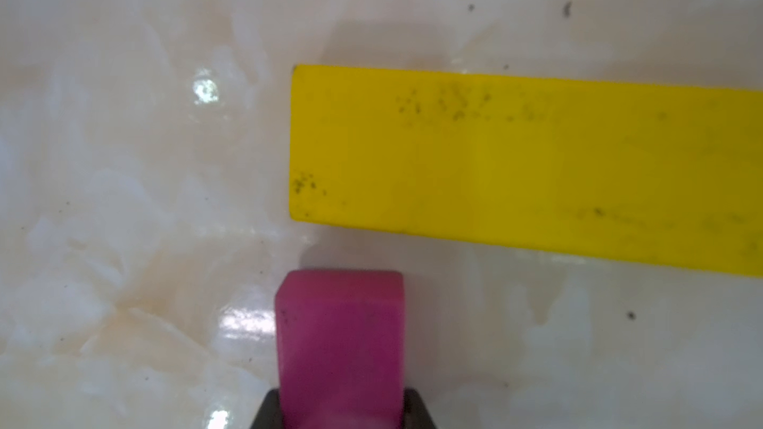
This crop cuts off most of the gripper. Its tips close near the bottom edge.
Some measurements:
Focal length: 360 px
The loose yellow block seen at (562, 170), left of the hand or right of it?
Right, as far as I can tell.

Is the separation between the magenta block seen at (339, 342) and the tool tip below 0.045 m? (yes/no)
Yes

